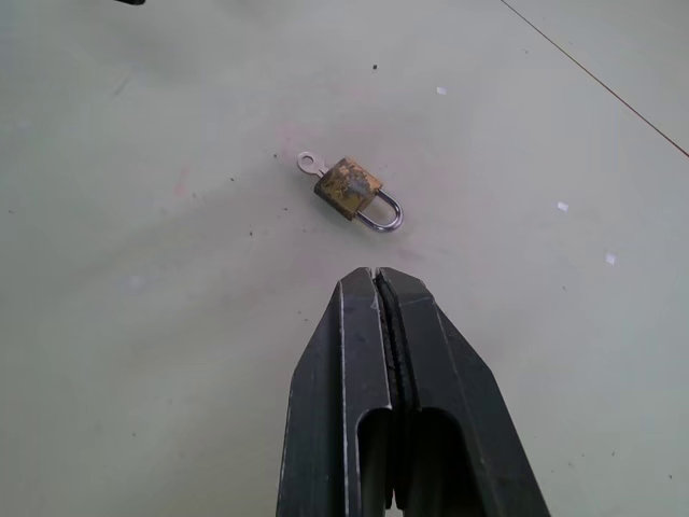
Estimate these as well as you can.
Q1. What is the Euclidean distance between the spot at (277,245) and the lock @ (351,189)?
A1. 4.3 centimeters.

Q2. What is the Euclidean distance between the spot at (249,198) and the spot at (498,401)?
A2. 15.3 centimeters.

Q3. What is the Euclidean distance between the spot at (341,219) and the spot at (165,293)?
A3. 8.3 centimeters.

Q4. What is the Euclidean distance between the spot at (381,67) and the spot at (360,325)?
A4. 20.9 centimeters.

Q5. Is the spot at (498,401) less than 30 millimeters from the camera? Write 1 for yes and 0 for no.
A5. 0

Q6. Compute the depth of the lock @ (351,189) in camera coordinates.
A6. 19.6 centimeters.

